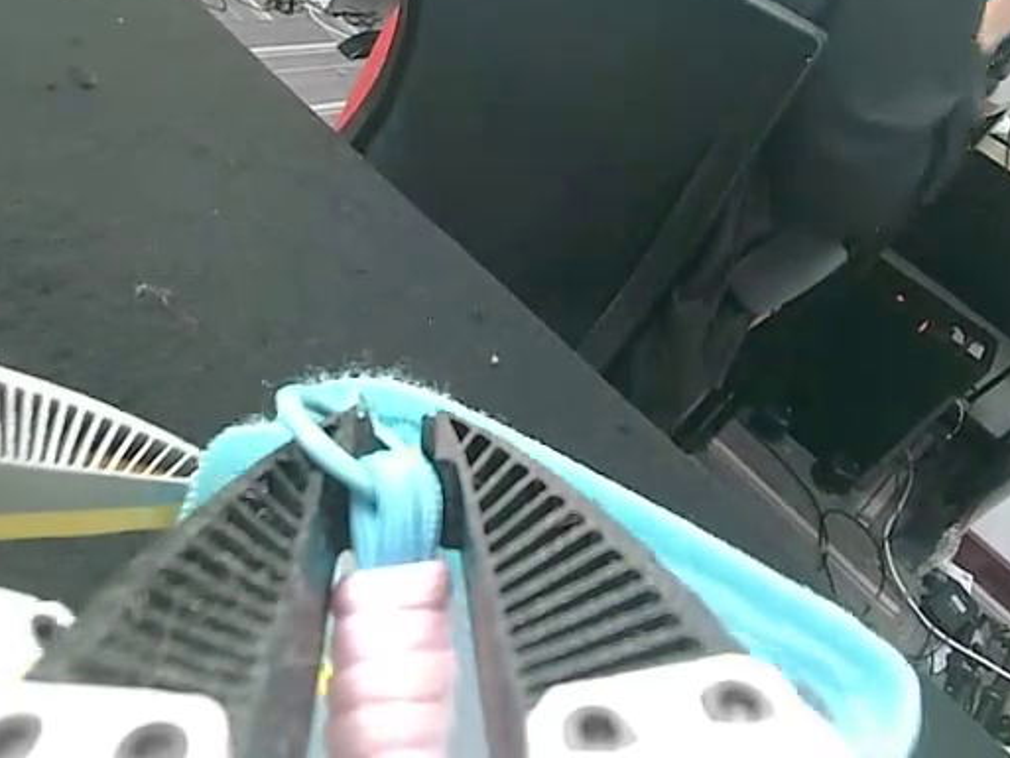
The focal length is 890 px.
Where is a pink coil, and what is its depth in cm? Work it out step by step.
Location: (390, 697)
Edge pixels: (333, 659), (453, 659)
Size in the image = 453 - 333 = 120 px
Actual size: about 1.4 cm
Distance = focal length * actual size / size in the image = 890 * 1.4 / 120 = 10.4 cm
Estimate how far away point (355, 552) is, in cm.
11.6
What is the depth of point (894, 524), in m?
1.603
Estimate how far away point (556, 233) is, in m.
0.828
